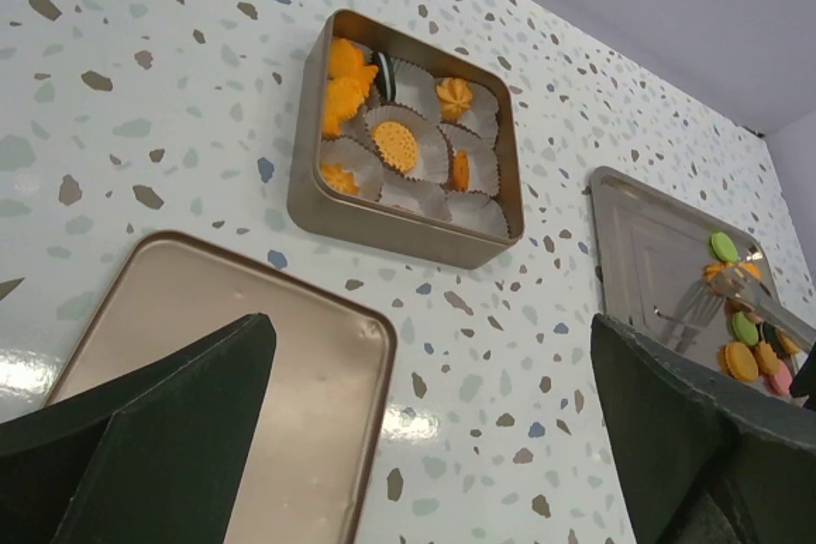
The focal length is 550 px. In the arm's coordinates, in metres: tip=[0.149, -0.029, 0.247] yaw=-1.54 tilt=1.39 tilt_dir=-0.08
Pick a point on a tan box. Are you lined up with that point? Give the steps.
Tan box: at (320, 209)
Where the gripper would land, going straight down: (230, 444)
Offset right in the picture ~ 0.025 m
Offset up in the picture ~ 0.155 m
Picture right, in the arm's axes = (cos(yaw), sin(yaw)) = (cos(-1.54), sin(-1.54)) = (0.031, -1.000)
Picture up, in the arm's axes = (-sin(yaw), cos(yaw)) = (1.000, 0.031)
Move = offset right * picture right + offset up * picture up = 0.025 * (0.031, -1.000) + 0.155 * (1.000, 0.031) = (0.156, -0.020) m
Target = tip + move = (0.149, -0.029) + (0.156, -0.020) = (0.305, -0.049) m
Distance to move = sqrt(0.156**2 + (-0.020)**2) = 0.157 m
Lined up (within 0.02 m)? 0.157 >= 0.02, so no
